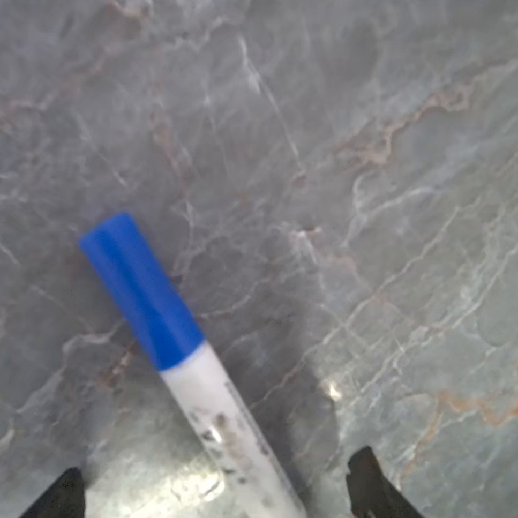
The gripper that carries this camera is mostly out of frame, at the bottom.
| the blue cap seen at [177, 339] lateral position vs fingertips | 0.9 cm to the left. |
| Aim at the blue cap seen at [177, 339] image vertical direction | Up. |
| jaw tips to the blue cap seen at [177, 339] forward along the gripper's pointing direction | 0.6 cm. |
